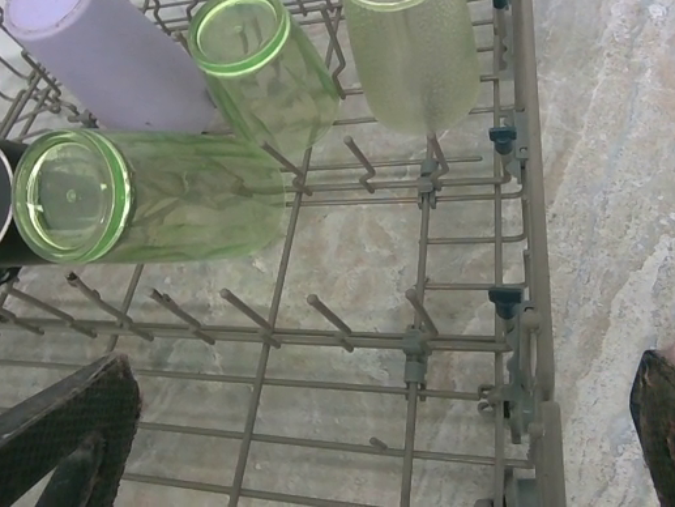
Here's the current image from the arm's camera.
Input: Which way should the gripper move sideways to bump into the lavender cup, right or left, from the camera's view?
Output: left
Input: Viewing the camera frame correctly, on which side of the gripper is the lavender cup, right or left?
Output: left
